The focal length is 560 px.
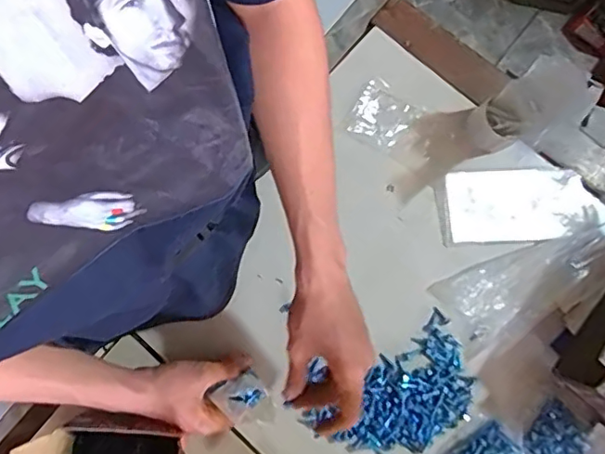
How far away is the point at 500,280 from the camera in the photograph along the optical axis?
2.197ft

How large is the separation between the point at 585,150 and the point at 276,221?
1.256 feet

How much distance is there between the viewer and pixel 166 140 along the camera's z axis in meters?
0.274

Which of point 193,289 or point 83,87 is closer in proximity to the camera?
point 83,87

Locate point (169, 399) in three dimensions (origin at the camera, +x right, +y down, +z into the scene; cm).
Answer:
(-12.9, 16.1, 53.5)

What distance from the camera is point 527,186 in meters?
0.674

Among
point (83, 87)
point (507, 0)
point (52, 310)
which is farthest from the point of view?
point (507, 0)

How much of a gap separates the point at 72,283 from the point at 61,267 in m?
0.017

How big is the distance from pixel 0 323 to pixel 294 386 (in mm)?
293

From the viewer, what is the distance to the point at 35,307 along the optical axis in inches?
12.16

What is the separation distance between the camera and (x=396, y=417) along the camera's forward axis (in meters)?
0.637

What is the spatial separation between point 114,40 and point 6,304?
165mm

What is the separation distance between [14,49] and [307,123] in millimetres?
254

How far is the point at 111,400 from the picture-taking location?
1.645 feet

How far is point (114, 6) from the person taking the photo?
0.198 metres

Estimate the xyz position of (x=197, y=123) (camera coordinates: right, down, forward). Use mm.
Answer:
(-54, -52, 273)

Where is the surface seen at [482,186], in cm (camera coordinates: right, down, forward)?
(20.5, -5.1, 67.7)

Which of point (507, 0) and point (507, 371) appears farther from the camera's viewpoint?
point (507, 0)

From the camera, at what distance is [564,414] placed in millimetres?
651

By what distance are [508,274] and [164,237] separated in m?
0.459

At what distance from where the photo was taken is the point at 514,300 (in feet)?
2.200

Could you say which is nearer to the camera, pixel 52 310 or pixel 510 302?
pixel 52 310

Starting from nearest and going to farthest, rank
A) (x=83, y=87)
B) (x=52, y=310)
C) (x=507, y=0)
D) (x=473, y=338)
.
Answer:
(x=83, y=87)
(x=52, y=310)
(x=473, y=338)
(x=507, y=0)
